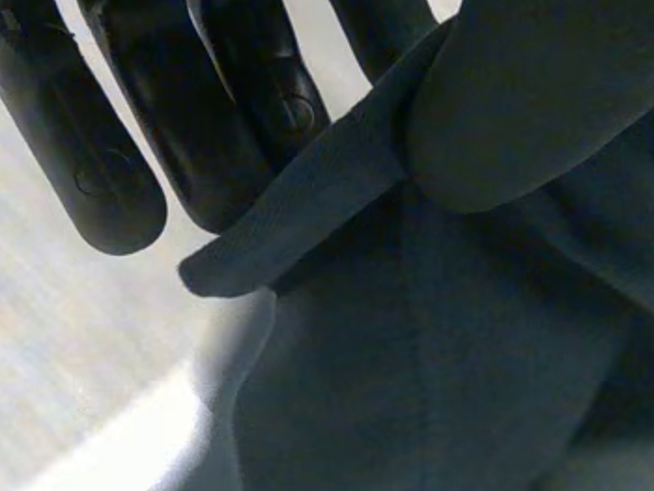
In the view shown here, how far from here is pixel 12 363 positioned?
0.626m

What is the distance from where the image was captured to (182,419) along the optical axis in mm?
592

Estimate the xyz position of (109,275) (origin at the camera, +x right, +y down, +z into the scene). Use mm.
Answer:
(-191, 26, 640)

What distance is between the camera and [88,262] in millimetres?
633

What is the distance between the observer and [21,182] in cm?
61.0

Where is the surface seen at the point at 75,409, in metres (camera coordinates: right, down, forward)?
(-0.223, 0.146, 0.646)

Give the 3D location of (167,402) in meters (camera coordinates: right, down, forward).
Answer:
(-0.140, 0.138, 0.642)

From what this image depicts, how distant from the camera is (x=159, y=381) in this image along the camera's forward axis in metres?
0.663

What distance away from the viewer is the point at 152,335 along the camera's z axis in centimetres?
65.7

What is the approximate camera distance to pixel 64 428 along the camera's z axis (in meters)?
0.645

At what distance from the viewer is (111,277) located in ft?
2.101

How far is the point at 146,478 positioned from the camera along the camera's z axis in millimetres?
538
